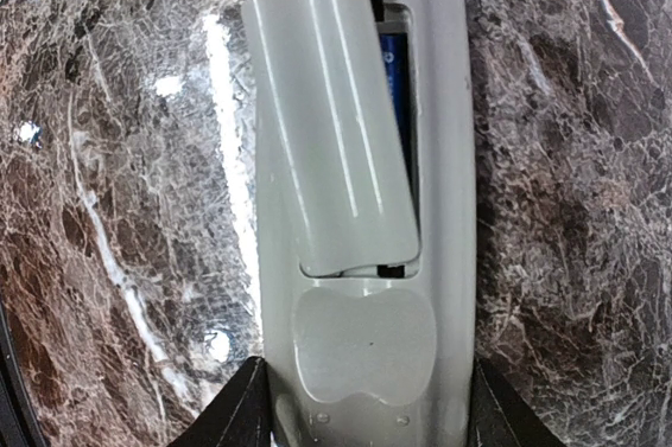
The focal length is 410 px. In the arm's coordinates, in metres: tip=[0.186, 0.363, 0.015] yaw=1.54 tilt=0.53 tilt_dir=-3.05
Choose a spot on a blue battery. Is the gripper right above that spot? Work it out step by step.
Blue battery: at (394, 44)
Where the gripper would land: (370, 379)
Error right in the image ≈ 0.007 m
Error up in the image ≈ 0.077 m
Image right, in the arm's axes = (cos(yaw), sin(yaw)) = (cos(1.54), sin(1.54)) = (0.031, 1.000)
Image up, in the arm's axes = (-sin(yaw), cos(yaw)) = (-1.000, 0.031)
Move = error right × image right + error up × image up = 0.007 × (0.031, 1.000) + 0.077 × (-1.000, 0.031) = (-0.077, 0.009) m
Goal = tip + move = (0.186, 0.363) + (-0.077, 0.009) = (0.109, 0.372) m
Distance to move = √((-0.077)² + 0.009²) = 0.078 m
Lined up (within 0.02 m)? 0.078 ≥ 0.02, so no
